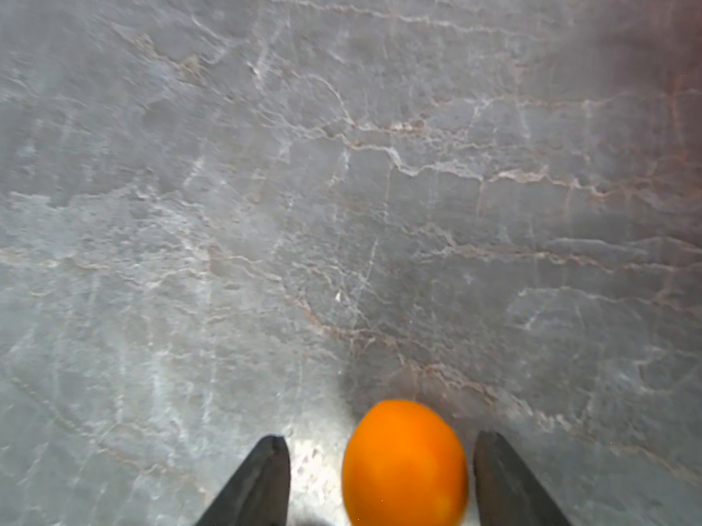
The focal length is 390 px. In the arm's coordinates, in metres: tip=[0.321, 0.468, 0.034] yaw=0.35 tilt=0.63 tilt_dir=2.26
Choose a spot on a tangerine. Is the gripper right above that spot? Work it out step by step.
Tangerine: pixel (405, 478)
Going straight down, the gripper lands at: (383, 454)
Gap right in the image ≈ 0.007 m
Gap up in the image ≈ -0.002 m
Image right, in the arm's axes = (cos(yaw), sin(yaw)) = (cos(0.35), sin(0.35)) = (0.939, 0.343)
Image up, in the arm's axes = (-sin(yaw), cos(yaw)) = (-0.343, 0.939)
Move = gap right × image right + gap up × image up = 0.007 × (0.939, 0.343) + (-0.002) × (-0.343, 0.939) = (0.007, 0.001) m
New position = tip + move = (0.321, 0.468) + (0.007, 0.001) = (0.328, 0.469) m
Distance to move = √(0.007² + 0.001²) = 0.007 m
Lined up (within 0.02 m)? 0.007 < 0.02, so yes
